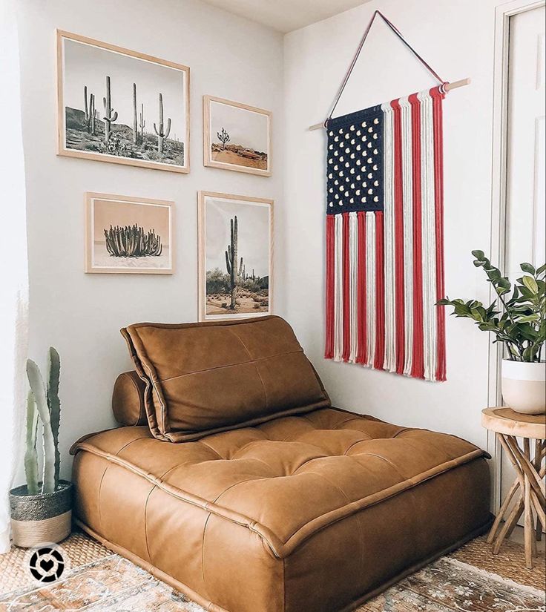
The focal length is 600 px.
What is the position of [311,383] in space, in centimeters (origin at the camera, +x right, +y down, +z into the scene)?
(16, 32, 249)

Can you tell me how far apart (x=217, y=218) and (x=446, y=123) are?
103 centimetres

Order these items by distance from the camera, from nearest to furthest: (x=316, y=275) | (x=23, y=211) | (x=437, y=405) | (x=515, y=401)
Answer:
(x=515, y=401), (x=23, y=211), (x=437, y=405), (x=316, y=275)

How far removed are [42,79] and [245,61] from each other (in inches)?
38.8

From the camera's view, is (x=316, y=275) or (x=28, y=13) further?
(x=316, y=275)

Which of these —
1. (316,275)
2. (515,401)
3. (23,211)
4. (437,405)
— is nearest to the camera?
(515,401)

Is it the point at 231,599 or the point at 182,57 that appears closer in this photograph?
the point at 231,599

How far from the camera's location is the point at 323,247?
9.13ft

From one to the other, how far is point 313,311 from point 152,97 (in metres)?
1.18

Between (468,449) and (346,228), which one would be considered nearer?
(468,449)

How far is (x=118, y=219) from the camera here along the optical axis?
2.33 meters

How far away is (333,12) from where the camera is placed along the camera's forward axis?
8.66 feet

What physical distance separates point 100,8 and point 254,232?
110 cm

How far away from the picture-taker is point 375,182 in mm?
2492

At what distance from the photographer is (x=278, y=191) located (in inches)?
116

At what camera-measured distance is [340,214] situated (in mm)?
2650

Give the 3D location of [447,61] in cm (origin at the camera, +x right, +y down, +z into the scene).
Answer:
(64, -90, 222)

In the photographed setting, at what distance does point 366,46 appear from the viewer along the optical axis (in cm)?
255

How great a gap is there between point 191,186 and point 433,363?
4.05ft

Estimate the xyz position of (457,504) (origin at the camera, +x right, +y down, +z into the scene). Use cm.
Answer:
(59, 63, 192)

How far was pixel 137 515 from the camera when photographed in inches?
71.0

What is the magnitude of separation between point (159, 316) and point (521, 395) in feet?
5.11

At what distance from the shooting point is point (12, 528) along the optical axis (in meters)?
1.97
